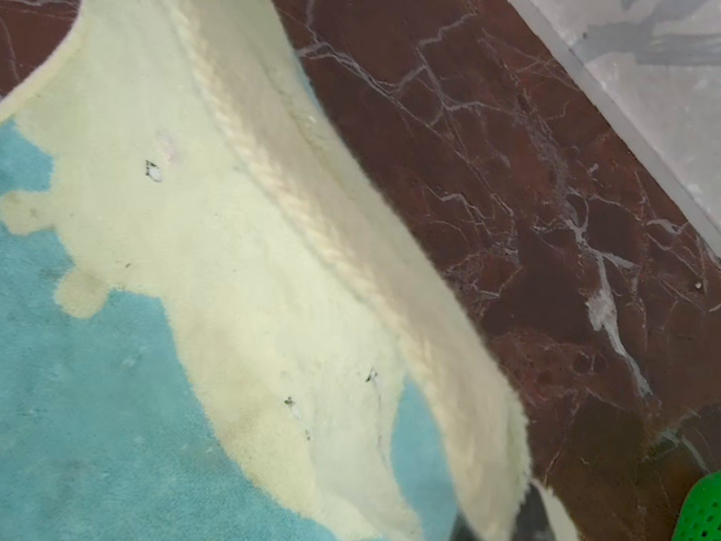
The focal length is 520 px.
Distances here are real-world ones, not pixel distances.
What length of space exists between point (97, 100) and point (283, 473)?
0.581 ft

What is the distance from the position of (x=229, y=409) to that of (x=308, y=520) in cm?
5.9

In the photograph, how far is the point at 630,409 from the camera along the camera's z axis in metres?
0.292

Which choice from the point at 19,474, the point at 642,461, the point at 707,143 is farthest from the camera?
the point at 707,143

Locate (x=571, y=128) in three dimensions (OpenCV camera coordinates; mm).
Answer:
(143, -90, 332)

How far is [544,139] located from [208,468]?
0.251 metres

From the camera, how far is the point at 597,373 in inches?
11.63

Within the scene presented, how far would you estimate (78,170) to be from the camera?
0.913 ft

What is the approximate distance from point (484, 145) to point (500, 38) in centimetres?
8.2

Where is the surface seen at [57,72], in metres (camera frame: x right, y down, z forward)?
(-0.134, -0.088, 0.278)

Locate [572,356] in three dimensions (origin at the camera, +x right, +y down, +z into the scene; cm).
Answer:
(12.4, 4.8, 29.6)

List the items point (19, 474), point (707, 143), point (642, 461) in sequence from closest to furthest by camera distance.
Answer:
point (19, 474) → point (642, 461) → point (707, 143)

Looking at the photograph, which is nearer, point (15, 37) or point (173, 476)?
point (173, 476)

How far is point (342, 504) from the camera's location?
254 millimetres

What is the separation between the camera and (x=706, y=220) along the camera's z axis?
0.340m

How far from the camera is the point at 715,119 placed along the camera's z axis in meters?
0.307

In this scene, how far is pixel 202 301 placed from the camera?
268 mm

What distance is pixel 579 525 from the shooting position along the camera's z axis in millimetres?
275

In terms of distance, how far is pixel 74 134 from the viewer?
27.7cm

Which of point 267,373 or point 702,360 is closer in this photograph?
point 267,373

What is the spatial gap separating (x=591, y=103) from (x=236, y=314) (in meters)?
0.261

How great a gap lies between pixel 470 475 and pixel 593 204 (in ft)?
0.924
